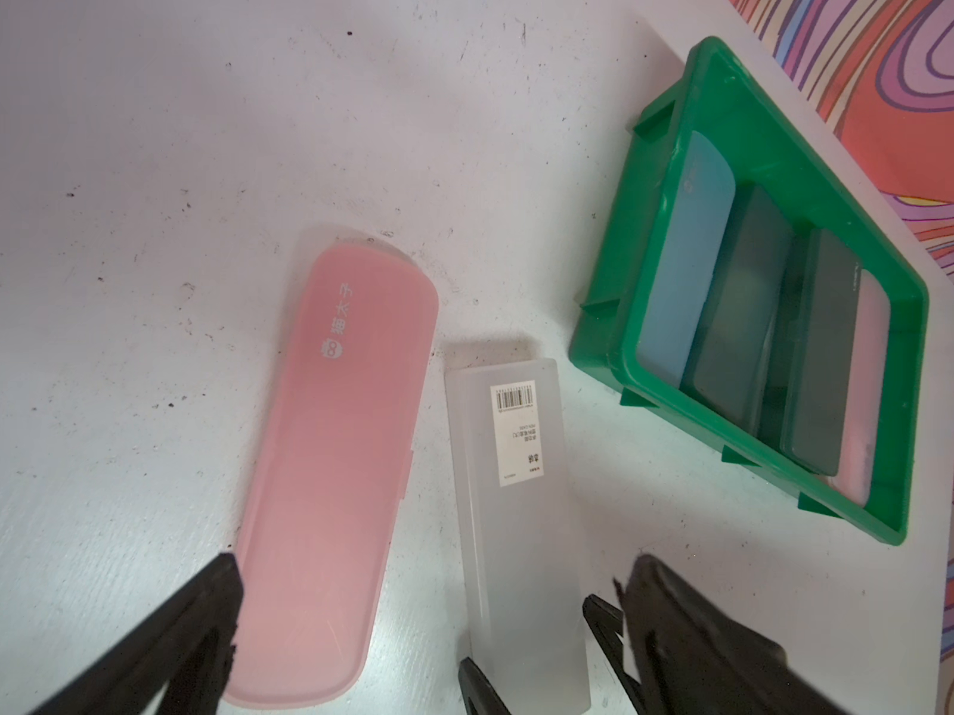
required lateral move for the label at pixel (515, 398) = Right
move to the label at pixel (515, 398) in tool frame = Right by 5.5 cm, then down by 5.7 cm, then forward by 16.0 cm
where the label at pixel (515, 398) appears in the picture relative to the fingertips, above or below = Above
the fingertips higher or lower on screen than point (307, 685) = Higher
